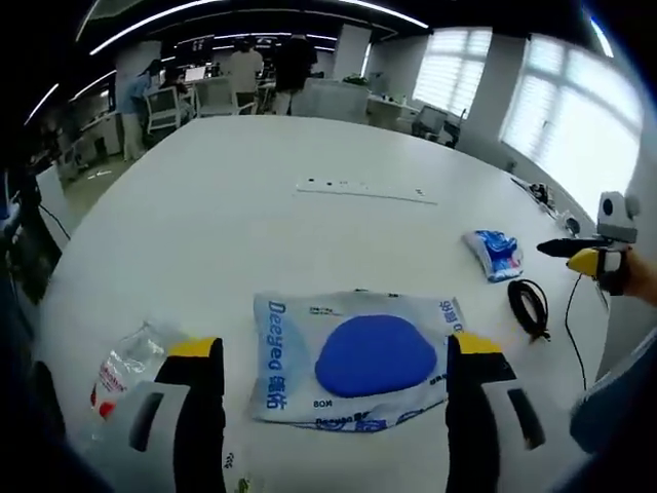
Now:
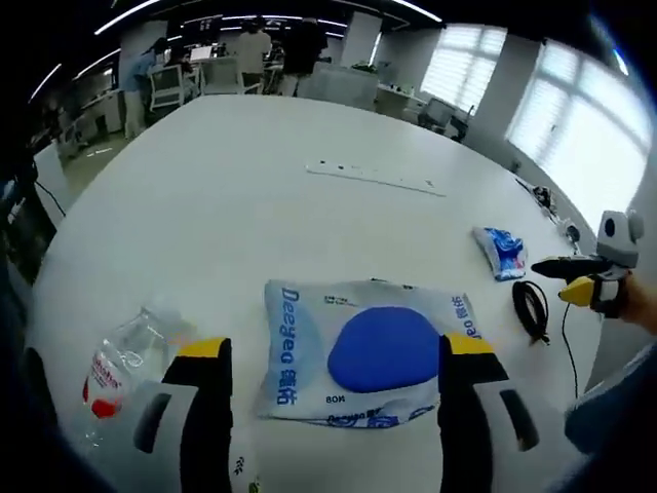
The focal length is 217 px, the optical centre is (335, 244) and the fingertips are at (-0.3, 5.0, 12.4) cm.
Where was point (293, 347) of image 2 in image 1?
[281, 356]
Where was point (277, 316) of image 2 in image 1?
[264, 327]
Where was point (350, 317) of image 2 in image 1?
[335, 326]
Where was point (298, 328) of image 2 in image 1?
[285, 338]
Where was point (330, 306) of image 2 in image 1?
[315, 316]
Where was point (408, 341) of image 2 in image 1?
[393, 347]
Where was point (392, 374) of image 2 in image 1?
[379, 379]
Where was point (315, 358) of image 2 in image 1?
[302, 366]
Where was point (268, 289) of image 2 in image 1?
[256, 302]
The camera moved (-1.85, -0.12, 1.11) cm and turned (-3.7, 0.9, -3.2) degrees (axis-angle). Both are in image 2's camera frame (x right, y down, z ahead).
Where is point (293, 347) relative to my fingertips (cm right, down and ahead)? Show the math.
Same point in image 1: (281, 356)
Lens distortion: too large to triangulate
Estimated depth: about 13.7 cm
Right of the camera: about -2.9 cm
Down from the camera: about 7.2 cm
Offset = (right, down, depth) - fingertips = (-2.9, 7.2, 13.7) - (-0.3, 5.0, 12.4) = (-2.6, 2.2, 1.3) cm
Between the fingers? no
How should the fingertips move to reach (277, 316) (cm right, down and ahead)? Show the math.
Same point in image 1: (264, 327)
Lens distortion: too large to triangulate
Estimated depth: about 14.0 cm
Right of the camera: about -4.0 cm
Down from the camera: about 5.0 cm
Offset = (right, down, depth) - fingertips = (-4.0, 5.0, 14.0) - (-0.3, 5.0, 12.4) = (-3.7, 0.0, 1.6) cm
Between the fingers? no
